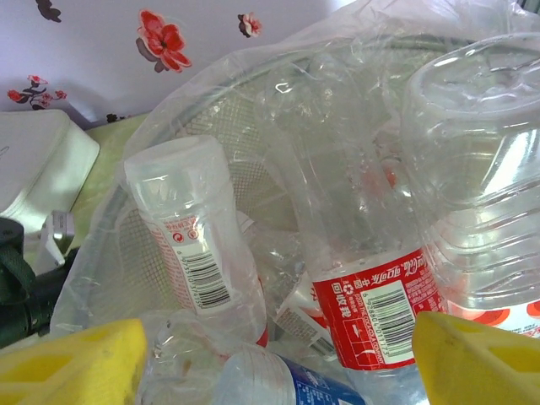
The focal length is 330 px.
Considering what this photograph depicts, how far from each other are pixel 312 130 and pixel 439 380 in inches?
6.79

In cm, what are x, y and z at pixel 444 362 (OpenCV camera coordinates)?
(4.1, 3.8, 7.8)

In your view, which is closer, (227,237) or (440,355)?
(440,355)

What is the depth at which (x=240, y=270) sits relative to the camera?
189mm

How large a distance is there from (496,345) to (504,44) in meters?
0.151

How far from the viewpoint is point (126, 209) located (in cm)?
18.7

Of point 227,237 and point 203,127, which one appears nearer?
point 227,237

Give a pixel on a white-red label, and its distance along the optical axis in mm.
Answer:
(189, 245), 170 mm

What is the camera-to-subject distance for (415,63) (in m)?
0.174

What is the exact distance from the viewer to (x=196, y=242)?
17.0cm

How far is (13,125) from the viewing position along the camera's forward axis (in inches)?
24.78

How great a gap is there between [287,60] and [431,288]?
0.148 m

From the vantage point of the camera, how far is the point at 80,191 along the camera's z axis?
62.1 centimetres

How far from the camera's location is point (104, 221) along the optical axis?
181mm

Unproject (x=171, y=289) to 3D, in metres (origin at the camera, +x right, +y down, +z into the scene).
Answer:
(-0.066, 0.057, 0.215)

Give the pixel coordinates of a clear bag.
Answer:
[126,245]

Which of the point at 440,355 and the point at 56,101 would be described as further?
the point at 56,101

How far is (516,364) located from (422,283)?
81mm

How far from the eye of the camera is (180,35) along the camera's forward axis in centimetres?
56.1
